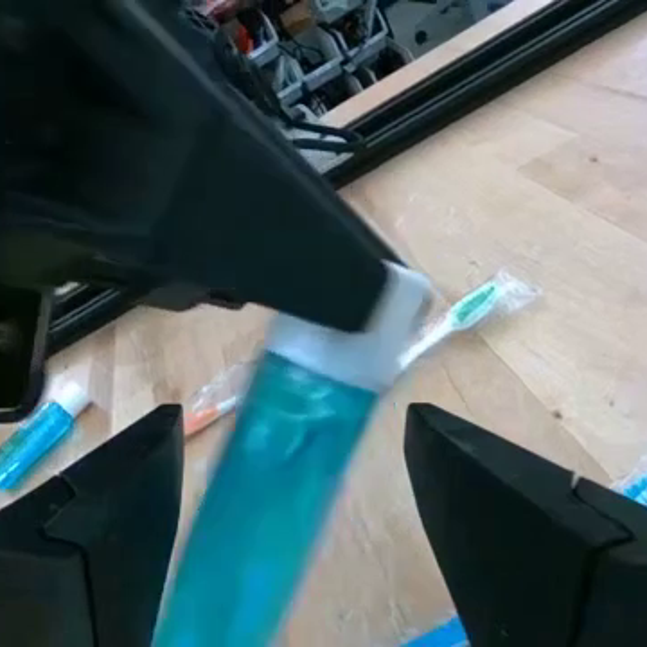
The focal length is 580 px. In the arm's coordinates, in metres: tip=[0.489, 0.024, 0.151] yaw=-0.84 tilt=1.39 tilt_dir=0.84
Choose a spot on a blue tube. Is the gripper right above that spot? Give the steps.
Blue tube: at (304, 414)
Where the gripper would land: (295, 425)
Gap right in the image: about 0.007 m
Gap up in the image: about -0.013 m
Image right, in the arm's axes = (cos(yaw), sin(yaw)) = (cos(-0.84), sin(-0.84)) = (0.667, -0.745)
Image up, in the arm's axes = (-sin(yaw), cos(yaw)) = (0.745, 0.667)
Move = gap right * image right + gap up * image up = 0.007 * (0.667, -0.745) + (-0.013) * (0.745, 0.667) = (-0.005, -0.014) m
Target = tip + move = (0.489, 0.024) + (-0.005, -0.014) = (0.484, 0.010) m
Distance to move = sqrt((-0.005)^2 + (-0.014)^2) = 0.015 m
Lined up (within 0.02 m)? 0.015 < 0.02, so yes
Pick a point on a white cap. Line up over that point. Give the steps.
White cap: at (69, 396)
Where the gripper would land: (295, 425)
Gap right in the image: about -0.225 m
Gap up in the image: about 0.260 m
Image right, in the arm's axes = (cos(yaw), sin(yaw)) = (cos(-0.84), sin(-0.84)) = (0.667, -0.745)
Image up, in the arm's axes = (-sin(yaw), cos(yaw)) = (0.745, 0.667)
Move = gap right * image right + gap up * image up = -0.225 * (0.667, -0.745) + 0.260 * (0.745, 0.667) = (0.044, 0.341) m
Target = tip + move = (0.489, 0.024) + (0.044, 0.341) = (0.533, 0.365) m
Distance to move = sqrt(0.044^2 + 0.341^2) = 0.344 m
Lined up before the move (within 0.02 m)? 0.344 >= 0.02, so no
